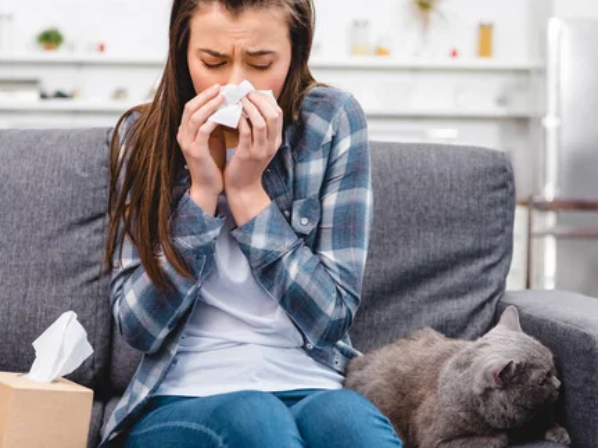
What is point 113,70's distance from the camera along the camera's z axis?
5.95m

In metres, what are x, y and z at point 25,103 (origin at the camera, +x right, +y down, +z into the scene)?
(-1.71, -0.75, 5.73)

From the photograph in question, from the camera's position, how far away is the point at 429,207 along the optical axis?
5.80 ft

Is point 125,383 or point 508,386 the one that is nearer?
point 508,386

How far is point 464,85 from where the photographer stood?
5.92 meters

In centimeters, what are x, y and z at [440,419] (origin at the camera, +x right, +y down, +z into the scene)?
(22, 30, 140)

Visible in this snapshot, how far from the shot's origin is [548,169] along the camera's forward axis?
554cm

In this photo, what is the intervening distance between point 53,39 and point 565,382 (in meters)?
5.05

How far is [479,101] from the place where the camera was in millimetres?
5906

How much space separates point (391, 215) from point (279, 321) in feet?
1.47

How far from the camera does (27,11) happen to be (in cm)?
600

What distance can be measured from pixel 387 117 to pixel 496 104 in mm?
694

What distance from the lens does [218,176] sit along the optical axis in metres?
1.37

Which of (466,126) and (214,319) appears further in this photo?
(466,126)

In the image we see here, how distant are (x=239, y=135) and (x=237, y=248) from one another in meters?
0.18

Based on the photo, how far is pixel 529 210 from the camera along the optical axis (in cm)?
493

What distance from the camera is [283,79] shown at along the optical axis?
4.61 ft

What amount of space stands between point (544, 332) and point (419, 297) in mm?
285

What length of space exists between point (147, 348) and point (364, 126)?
0.50 m

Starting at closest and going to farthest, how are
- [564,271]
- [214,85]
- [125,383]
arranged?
[214,85], [125,383], [564,271]

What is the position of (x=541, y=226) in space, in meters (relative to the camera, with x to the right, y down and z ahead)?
(1.51, 0.02, 5.75)

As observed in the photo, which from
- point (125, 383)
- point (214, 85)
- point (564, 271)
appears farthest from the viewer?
point (564, 271)

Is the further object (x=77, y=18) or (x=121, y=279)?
(x=77, y=18)
